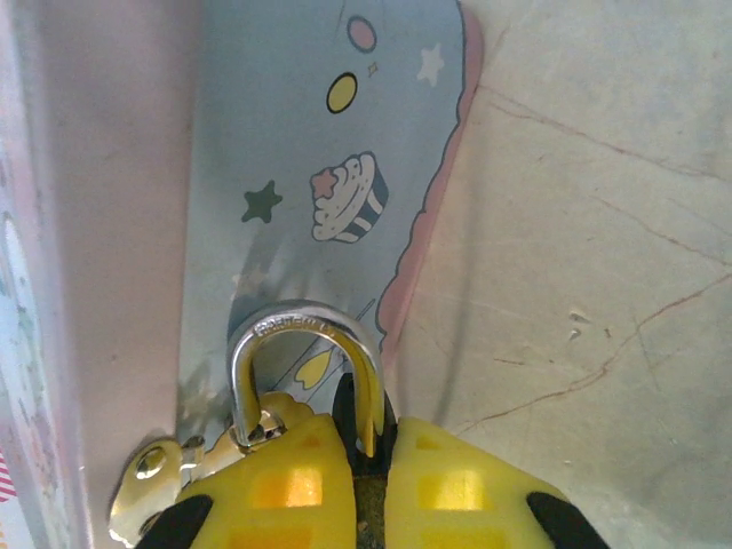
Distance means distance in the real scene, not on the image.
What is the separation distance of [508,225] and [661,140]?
0.029 meters

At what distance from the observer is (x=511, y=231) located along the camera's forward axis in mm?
89

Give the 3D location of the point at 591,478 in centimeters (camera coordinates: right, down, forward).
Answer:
(4.5, 4.0, 8.7)

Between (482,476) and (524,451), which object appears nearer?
(482,476)

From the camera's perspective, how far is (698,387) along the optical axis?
0.072m

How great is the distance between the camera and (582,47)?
7.4 cm

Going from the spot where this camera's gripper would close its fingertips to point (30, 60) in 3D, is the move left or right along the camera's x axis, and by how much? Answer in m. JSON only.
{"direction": "left", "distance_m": 0.030}

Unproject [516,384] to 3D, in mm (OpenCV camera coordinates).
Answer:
(33, 23, 95)

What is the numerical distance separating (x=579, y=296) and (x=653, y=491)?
1.45 inches

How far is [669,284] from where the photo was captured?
0.072m

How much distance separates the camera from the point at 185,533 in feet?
0.184

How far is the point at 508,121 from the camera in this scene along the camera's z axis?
85 mm

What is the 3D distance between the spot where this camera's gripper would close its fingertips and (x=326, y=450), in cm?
1.8

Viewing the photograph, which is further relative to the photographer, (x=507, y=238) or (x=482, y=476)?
(x=507, y=238)

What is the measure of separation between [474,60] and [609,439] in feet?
0.249

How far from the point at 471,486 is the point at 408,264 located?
5.0 cm

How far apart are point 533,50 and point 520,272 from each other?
0.041 meters

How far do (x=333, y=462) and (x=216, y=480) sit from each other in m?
0.018

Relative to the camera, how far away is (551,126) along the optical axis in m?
0.080

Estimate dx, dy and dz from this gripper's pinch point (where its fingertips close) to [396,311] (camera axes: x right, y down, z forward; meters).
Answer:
(0.007, -0.026, 0.016)

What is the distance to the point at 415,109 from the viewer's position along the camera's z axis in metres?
0.083

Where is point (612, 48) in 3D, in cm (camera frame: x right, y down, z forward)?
(4.0, -3.6, 7.1)

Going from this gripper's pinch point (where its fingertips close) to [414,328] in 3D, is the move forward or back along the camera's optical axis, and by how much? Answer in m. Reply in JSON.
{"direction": "forward", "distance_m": 0.019}

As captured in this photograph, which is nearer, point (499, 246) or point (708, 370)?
point (708, 370)

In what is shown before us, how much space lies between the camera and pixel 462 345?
10.2 centimetres
